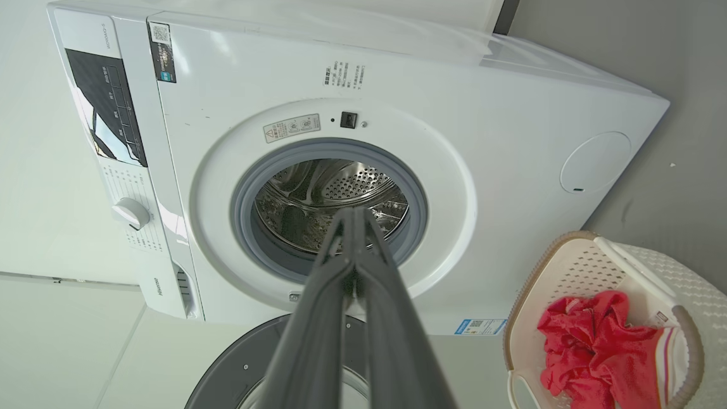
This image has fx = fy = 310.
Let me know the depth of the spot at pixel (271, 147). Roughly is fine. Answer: 45 cm or so.
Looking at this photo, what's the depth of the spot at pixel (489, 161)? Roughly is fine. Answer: It's about 48 cm away.
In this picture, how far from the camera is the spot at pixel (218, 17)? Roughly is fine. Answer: Somewhere near 37 cm.
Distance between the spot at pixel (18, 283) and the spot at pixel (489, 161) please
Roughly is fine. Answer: They're about 156 cm apart.
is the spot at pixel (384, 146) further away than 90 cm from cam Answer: nope
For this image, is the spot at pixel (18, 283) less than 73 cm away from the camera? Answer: nope
